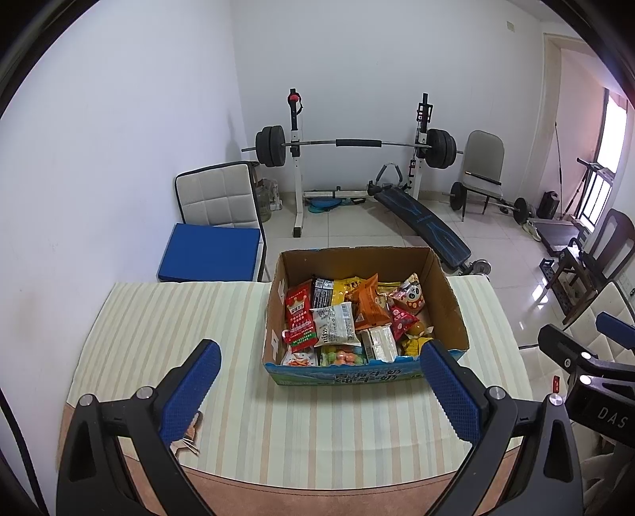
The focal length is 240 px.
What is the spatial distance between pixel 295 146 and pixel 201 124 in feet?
2.391

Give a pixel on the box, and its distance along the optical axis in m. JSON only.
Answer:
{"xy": [365, 371], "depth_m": 0.351}

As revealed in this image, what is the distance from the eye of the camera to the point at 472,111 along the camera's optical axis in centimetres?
145.5

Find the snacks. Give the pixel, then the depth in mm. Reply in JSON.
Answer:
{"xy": [337, 322], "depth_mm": 434}

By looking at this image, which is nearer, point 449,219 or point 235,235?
point 235,235

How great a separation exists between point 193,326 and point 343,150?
183.2 centimetres

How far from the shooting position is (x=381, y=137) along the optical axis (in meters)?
1.769

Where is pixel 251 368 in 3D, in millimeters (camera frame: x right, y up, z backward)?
(-132, -195, -441)

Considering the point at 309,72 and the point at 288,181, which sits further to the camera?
the point at 288,181

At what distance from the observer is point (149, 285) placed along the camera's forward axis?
0.612 metres

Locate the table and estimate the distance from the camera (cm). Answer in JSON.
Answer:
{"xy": [159, 318], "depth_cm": 52.9}

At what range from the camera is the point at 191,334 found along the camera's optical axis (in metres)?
0.497

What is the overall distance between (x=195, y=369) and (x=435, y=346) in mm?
107

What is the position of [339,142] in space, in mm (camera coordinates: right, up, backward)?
(154, 911, -1574)

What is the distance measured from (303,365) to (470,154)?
7.335 ft

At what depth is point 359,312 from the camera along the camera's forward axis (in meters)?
0.441

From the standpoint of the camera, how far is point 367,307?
0.435m

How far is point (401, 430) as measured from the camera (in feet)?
1.113

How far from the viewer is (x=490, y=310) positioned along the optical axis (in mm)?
492

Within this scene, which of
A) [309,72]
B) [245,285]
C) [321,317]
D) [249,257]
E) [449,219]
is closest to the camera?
[321,317]
